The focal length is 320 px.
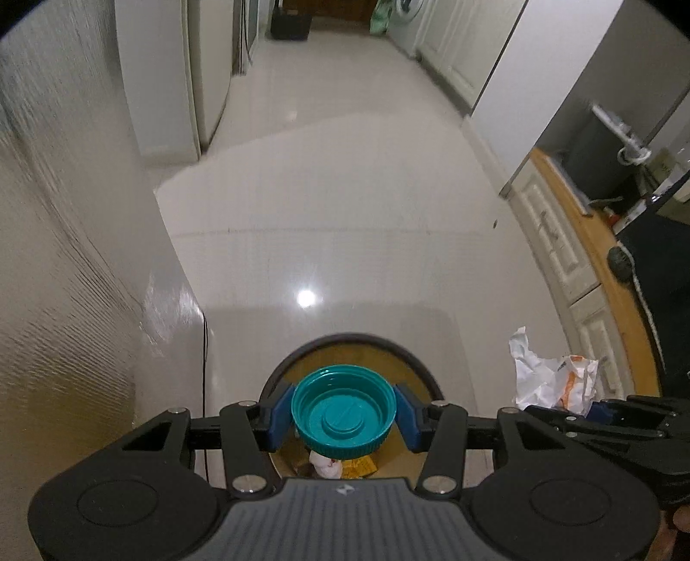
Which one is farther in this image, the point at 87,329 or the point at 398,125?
the point at 398,125

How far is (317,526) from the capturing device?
0.049m

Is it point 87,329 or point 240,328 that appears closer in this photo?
point 87,329

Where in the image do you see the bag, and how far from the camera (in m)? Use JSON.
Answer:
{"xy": [553, 375], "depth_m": 0.187}

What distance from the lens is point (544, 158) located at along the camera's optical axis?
0.795 m

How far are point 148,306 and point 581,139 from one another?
3.751 ft

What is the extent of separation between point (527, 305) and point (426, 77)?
1.496m

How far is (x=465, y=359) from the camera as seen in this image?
2.392 ft

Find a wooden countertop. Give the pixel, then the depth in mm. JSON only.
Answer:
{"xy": [573, 215], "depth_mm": 722}

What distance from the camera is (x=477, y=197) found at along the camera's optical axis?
1.003 meters

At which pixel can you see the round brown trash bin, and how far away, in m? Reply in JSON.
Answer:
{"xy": [413, 362], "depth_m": 0.418}

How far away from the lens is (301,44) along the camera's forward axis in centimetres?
144.6

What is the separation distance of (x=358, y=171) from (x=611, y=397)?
3.285ft

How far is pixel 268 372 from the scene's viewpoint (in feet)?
2.078

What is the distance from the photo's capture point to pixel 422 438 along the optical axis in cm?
9.8

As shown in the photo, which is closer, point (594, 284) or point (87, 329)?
point (87, 329)

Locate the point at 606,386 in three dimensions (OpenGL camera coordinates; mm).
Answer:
(711, -193, -644)

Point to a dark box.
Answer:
[291, 21]

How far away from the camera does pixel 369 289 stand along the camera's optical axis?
75.9 centimetres

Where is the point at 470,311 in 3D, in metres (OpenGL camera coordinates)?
(0.325, 0.010, -0.788)

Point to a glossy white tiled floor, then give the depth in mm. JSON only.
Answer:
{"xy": [345, 207], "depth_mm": 859}

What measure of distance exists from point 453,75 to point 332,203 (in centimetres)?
111.9

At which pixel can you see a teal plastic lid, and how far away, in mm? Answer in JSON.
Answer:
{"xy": [343, 416], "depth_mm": 132}
